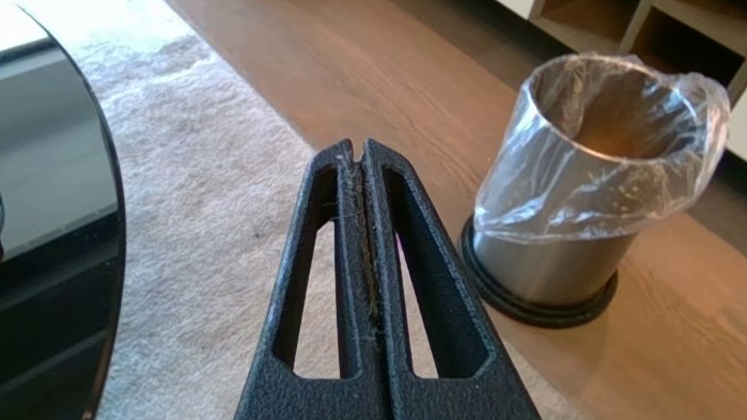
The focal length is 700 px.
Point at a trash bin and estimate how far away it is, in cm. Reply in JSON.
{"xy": [592, 181], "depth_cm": 75.6}
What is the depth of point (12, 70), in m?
0.576
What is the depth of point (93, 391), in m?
0.388
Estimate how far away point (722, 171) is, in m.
1.187
